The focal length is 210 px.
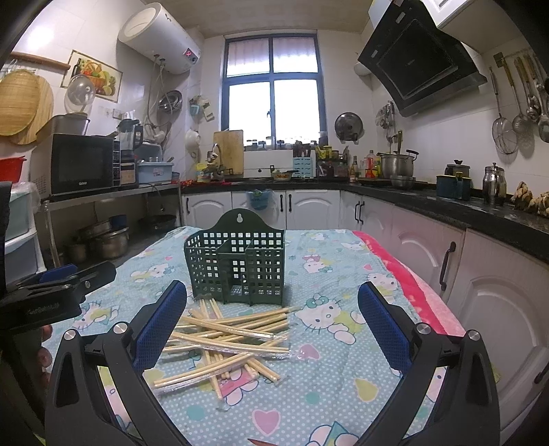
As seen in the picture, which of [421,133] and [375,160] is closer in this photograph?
[421,133]

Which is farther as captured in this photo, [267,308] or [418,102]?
[418,102]

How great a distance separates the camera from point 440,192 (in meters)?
0.538

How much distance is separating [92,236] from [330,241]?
114.1 centimetres

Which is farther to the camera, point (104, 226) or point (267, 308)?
point (104, 226)

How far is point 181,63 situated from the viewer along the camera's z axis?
1381 millimetres

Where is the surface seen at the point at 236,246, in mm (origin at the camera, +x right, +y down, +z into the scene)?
(-71, 42, 406)

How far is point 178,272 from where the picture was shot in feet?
1.558

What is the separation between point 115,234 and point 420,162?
1935 millimetres

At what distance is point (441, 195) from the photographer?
535mm

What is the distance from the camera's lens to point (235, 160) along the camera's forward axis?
78.93 inches

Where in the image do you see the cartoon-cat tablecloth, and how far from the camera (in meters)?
[329,395], 0.164 meters

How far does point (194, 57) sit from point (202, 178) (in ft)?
4.132

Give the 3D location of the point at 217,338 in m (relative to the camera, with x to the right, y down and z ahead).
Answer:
(-0.074, 0.153, 0.248)

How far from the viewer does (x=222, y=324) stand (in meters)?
0.282

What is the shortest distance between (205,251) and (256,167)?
5.923ft

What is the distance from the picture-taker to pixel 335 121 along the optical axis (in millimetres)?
1882

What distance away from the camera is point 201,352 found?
9.09 inches
